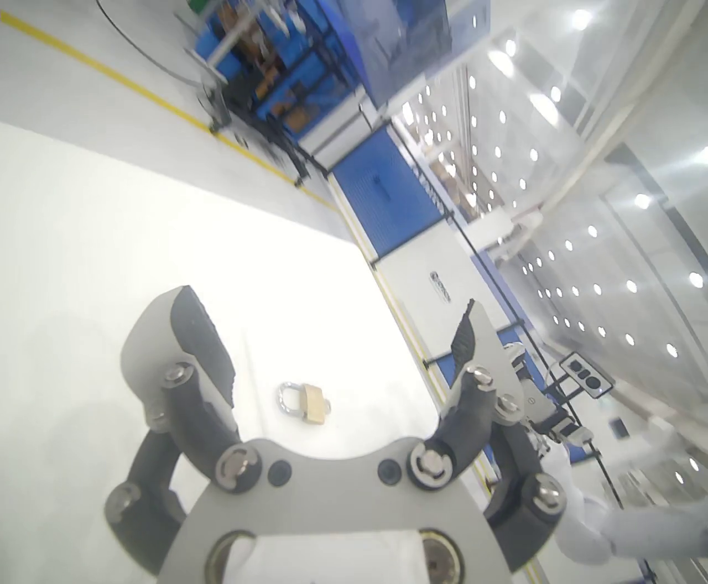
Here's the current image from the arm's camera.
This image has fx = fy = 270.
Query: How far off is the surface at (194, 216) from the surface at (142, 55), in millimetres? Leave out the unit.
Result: 2193
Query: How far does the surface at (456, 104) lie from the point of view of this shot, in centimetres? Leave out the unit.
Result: 429.7
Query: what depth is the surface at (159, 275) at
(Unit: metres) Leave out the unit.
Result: 0.251
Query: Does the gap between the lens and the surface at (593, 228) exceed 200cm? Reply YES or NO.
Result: YES
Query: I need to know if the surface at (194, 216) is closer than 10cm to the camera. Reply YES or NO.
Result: NO
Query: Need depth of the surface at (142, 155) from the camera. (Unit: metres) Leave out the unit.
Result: 1.195
